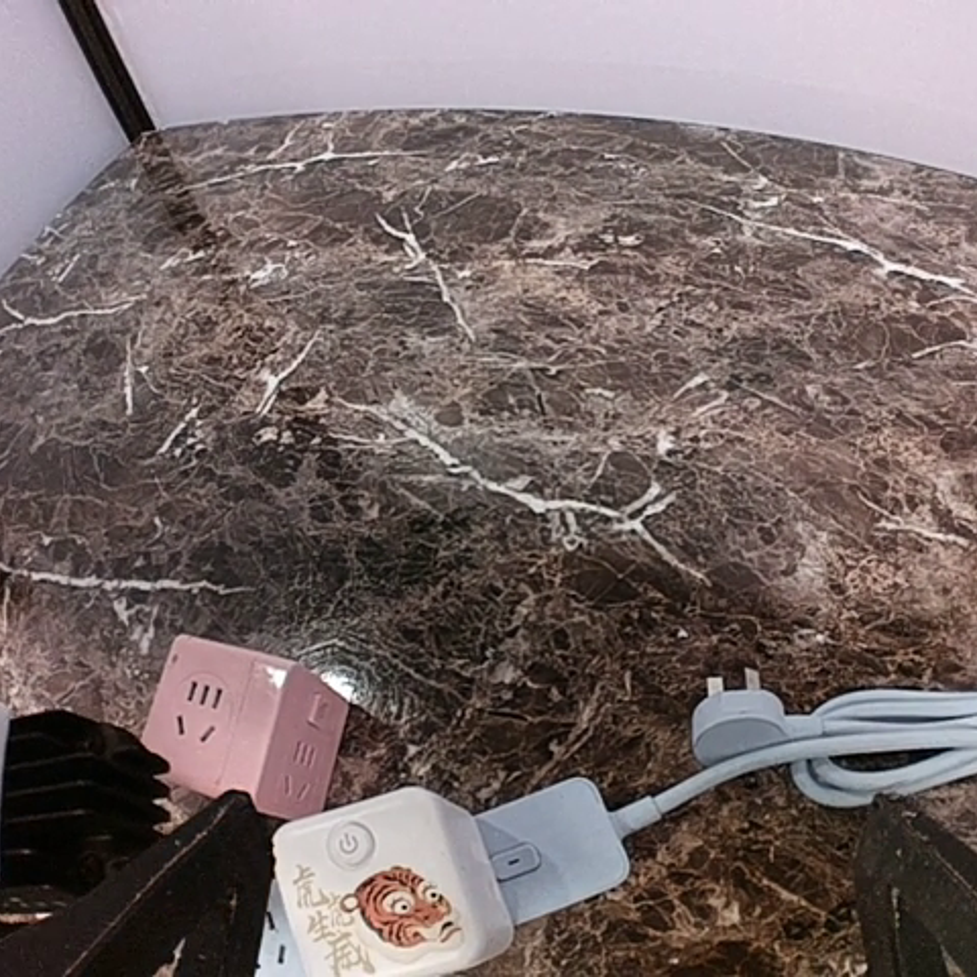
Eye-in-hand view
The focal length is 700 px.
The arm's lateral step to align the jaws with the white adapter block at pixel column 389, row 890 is 5.0 cm to the left.
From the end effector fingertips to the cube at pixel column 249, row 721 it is 18.0 cm.
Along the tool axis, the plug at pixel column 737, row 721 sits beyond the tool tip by 11.7 cm.
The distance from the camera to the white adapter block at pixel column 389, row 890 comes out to 17.1 cm.
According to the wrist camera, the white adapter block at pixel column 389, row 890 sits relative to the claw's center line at 8.8 cm down.
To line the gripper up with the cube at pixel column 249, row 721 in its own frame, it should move 11.6 cm to the left and 8.7 cm down.
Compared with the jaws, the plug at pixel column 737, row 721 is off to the right.
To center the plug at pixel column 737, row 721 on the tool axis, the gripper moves 6.2 cm to the right and 9.0 cm down.
